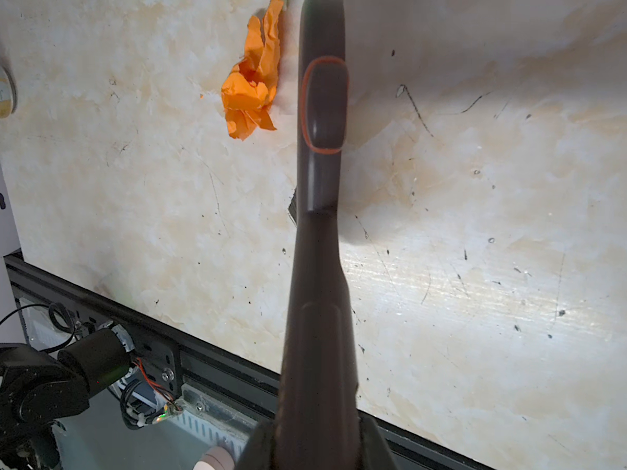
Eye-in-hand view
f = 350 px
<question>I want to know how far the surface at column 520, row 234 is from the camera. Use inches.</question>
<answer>I'd say 8.0 in.</answer>
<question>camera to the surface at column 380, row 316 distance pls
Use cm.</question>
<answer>It's 26.1 cm away.</answer>
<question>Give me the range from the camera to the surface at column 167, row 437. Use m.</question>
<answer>0.455 m from the camera.</answer>
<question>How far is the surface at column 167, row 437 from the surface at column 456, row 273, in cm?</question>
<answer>Looks like 42.6 cm.</answer>
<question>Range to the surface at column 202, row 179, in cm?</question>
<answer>Close to 31.6 cm.</answer>
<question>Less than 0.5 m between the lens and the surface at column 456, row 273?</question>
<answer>Yes.</answer>
